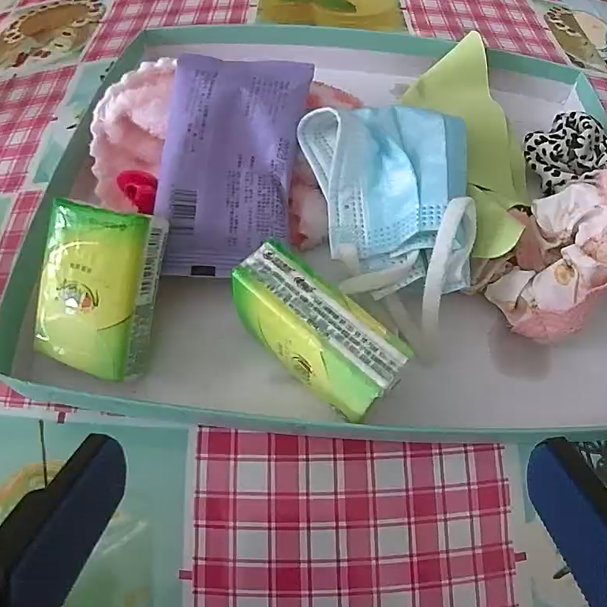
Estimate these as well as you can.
Am I right that the blue face mask is wider than 1.1 inches? Return a boolean.
=> true
The blue face mask at (390, 169) is how far from the pink fluffy cloth at (131, 112)? Tell me briefly.
=> Roughly 4.9 inches in a straight line.
Which has more distance from the camera: the green cloth at (455, 84) or the pink fluffy cloth at (131, 112)? Tell me briefly.
=> I think the green cloth.
